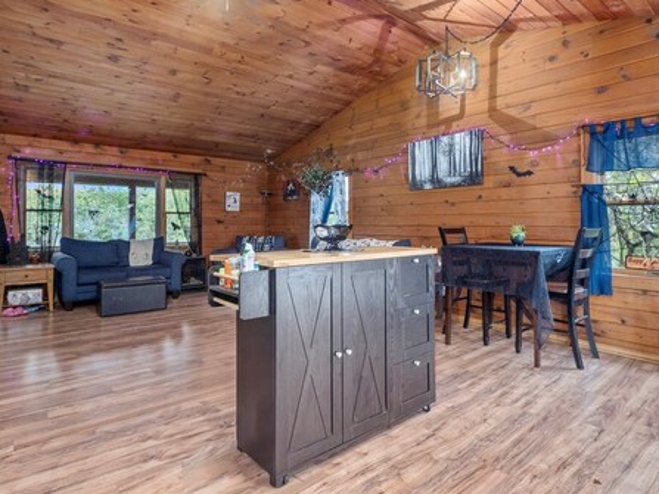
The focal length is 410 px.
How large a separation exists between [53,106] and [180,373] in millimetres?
3965

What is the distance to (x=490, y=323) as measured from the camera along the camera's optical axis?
4.05m

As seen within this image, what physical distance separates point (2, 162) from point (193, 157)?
8.57 ft

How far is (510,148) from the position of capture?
430cm

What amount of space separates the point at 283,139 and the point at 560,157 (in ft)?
14.4

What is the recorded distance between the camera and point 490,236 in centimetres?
452

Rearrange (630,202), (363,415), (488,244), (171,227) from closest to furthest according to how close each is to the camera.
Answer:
(363,415), (630,202), (488,244), (171,227)

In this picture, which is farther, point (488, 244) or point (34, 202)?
point (34, 202)

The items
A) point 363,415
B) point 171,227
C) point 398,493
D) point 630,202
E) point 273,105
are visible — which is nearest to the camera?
point 398,493

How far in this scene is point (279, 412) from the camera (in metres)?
1.84

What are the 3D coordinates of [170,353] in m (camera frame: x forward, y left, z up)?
(3.67, 1.38, -0.91)

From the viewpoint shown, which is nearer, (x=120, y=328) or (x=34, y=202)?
(x=120, y=328)

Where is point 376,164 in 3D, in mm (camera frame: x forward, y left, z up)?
(5799, -669, 1177)

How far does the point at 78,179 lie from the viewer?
20.3ft

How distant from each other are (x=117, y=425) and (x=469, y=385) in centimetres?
223

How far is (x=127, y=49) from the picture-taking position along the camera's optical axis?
4192 mm

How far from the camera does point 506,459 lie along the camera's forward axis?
2053 millimetres

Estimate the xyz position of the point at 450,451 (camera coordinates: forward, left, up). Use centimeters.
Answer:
(211, -60, -101)

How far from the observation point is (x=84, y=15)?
366 cm

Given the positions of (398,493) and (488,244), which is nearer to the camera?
(398,493)

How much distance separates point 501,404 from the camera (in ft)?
8.65

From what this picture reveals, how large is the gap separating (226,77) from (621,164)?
4276 millimetres

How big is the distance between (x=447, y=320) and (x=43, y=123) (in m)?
5.57
